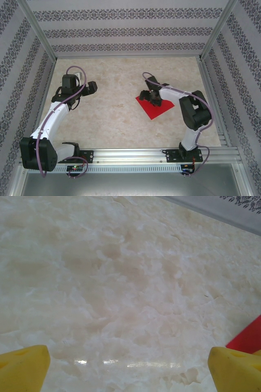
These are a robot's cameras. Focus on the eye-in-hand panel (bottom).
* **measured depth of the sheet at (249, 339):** 306 millimetres
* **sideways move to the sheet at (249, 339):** 233 millimetres right
